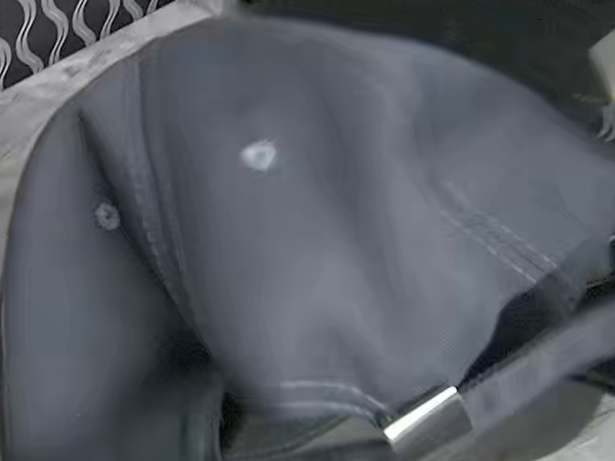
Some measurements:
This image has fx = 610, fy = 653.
deeper object, the spot at [449, 343] vs the spot at [51, 68]: the spot at [51, 68]
lens-to-spot at [280, 160] distance: 6.7 inches
extra camera distance the spot at [4, 136] compared to the spot at [589, 322]: 14.0 inches
the spot at [393, 134] distance from viewpoint: 6.9 inches
measured depth of the spot at [447, 114]: 7.4 inches
straight-line distance the spot at [447, 114] to the spot at [4, 136]: 21.1 inches
